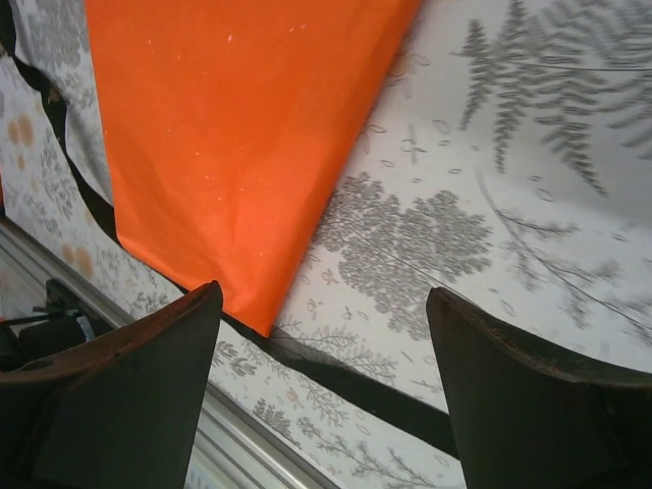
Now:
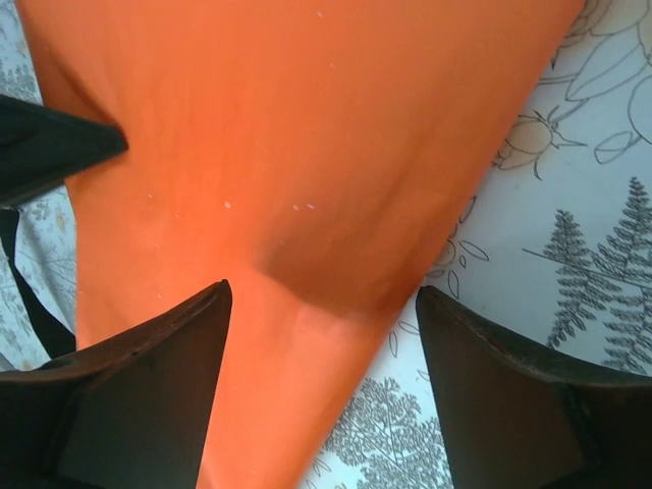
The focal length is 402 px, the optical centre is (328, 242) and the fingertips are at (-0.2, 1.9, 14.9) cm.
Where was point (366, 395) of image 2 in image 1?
[346, 190]
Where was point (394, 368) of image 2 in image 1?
[366, 163]
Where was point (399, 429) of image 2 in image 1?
[369, 211]
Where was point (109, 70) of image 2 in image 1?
out of view
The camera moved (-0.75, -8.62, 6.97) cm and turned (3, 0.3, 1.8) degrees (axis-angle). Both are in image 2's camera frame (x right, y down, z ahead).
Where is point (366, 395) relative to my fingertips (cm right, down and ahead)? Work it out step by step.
Match in image 1: (346, 190)
Lens distortion: small
Without the rotation = (346, 190) rotated by (-3, -0.3, -1.8) degrees = (342, 211)
Parallax in y = 211 - 395 = -184 px
Pixels from centre = 211 - 242 = -31 px
Depth = (focal length * move down - pixels from centre * move ahead) / parallax = (402 * (-8.62) - (-31) * 6.97) / (-184) = (-3465.24 - (-216.07)) / (-184) = -3249.17 / (-184) = 17.7 cm
Right of the camera = (x - centre x) * depth / focal length = (366 - 328) * 17.7 / 402 = 1.7 cm
Down from the camera = (y - centre y) * depth / focal length = (395 - 242) * 17.7 / 402 = 6.7 cm
From the fingertips = (right, down, depth) - fingertips = (1.7, 6.7, 17.7) - (-0.2, 1.9, 14.9) = (1.9, 4.8, 2.8) cm
Between the fingers? no
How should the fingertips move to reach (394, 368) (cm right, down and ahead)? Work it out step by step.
Match in image 1: (366, 163)
Lens distortion: small
Without the rotation = (366, 163) rotated by (-3, -0.3, -1.8) degrees = (361, 184)
Parallax in y = 184 - 368 = -184 px
Pixels from centre = 184 - 242 = -58 px
Depth = (focal length * move down - pixels from centre * move ahead) / parallax = (402 * (-8.62) - (-58) * 6.97) / (-184) = (-3465.24 - (-404.26)) / (-184) = -3060.98 / (-184) = 16.6 cm
Right of the camera = (x - centre x) * depth / focal length = (394 - 328) * 16.6 / 402 = 2.7 cm
Down from the camera = (y - centre y) * depth / focal length = (368 - 242) * 16.6 / 402 = 5.2 cm
From the fingertips = (right, down, depth) - fingertips = (2.7, 5.2, 16.6) - (-0.2, 1.9, 14.9) = (2.9, 3.3, 1.7) cm
Between the fingers? no
